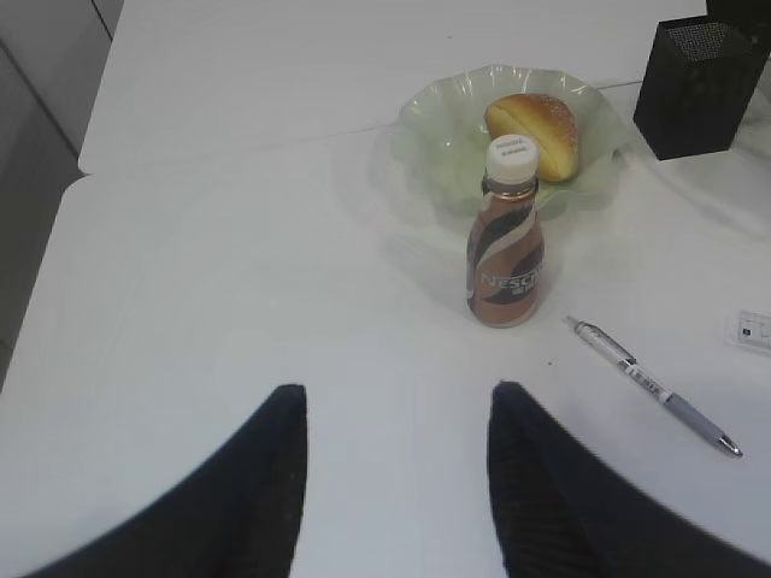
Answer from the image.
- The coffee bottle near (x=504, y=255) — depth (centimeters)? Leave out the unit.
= 41.5
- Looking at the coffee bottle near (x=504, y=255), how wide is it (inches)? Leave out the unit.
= 1.9
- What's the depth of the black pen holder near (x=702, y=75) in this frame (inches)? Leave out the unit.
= 20.2
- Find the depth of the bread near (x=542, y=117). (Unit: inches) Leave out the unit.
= 21.8
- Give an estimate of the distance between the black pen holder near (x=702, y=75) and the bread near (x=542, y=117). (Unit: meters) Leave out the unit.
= 0.135
